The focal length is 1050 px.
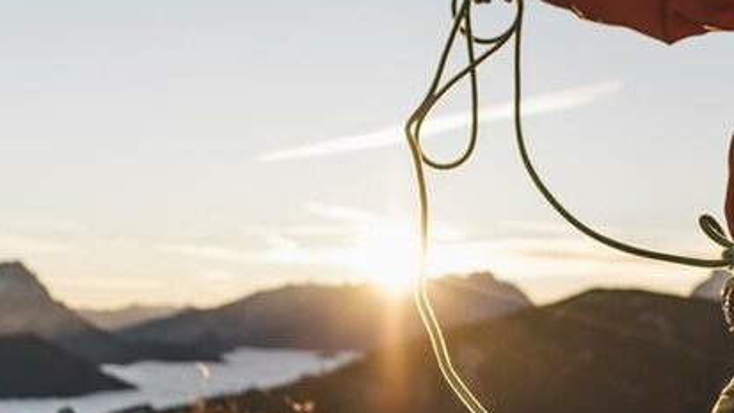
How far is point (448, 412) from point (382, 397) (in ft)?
9.93

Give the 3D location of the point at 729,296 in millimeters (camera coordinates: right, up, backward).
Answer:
(1053, -259, -3041)

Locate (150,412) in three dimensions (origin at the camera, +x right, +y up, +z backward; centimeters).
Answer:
(-230, -217, -1133)

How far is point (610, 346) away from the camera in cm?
5031

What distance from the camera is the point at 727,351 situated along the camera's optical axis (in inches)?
2006

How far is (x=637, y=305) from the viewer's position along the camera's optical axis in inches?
2071

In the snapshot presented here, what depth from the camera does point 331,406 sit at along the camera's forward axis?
41112 millimetres

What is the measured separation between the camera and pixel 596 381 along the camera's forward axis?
47.9m

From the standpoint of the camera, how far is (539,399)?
153ft

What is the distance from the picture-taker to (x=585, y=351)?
49460 mm

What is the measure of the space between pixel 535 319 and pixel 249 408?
39.6 meters

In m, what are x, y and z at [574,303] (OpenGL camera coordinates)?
(10.30, -4.76, -51.96)

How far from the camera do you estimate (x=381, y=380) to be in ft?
146

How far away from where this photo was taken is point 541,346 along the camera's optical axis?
48.9 metres
